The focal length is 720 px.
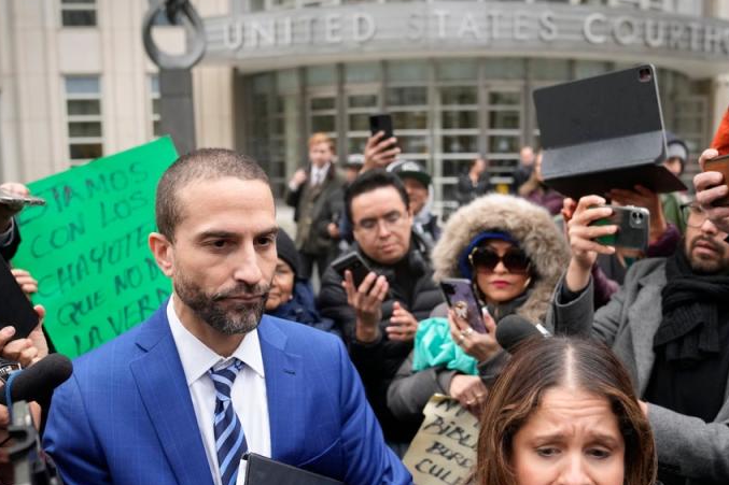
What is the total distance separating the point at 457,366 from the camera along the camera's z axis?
2.77m

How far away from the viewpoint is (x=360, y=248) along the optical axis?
393 centimetres

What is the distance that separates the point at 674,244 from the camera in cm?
320

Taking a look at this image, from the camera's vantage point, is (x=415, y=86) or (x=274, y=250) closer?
(x=274, y=250)

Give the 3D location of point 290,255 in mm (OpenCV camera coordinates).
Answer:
(-394, 71, 3866)

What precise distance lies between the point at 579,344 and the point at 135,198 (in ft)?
8.46

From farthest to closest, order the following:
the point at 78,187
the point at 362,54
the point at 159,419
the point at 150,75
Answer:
the point at 150,75, the point at 362,54, the point at 78,187, the point at 159,419

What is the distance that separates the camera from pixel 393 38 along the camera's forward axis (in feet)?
54.2

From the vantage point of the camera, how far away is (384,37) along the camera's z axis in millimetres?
16555

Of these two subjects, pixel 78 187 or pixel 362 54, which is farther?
pixel 362 54

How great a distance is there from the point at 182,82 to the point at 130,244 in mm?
2295

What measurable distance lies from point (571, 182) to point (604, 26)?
617 inches

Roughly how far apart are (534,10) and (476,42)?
60.6 inches

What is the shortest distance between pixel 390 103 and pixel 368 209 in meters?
15.0

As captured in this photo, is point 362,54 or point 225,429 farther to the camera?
point 362,54

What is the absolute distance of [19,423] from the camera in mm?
1140

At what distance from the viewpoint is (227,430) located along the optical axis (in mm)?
1871

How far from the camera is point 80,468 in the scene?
1772 mm

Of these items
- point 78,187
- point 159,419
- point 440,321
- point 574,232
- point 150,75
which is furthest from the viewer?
point 150,75

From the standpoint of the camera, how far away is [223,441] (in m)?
1.86

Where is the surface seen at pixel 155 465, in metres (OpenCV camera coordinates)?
(-0.52, 0.55, 1.79)

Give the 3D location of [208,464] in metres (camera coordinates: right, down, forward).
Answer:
(-0.39, 0.56, 1.82)

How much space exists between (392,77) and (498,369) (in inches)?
649
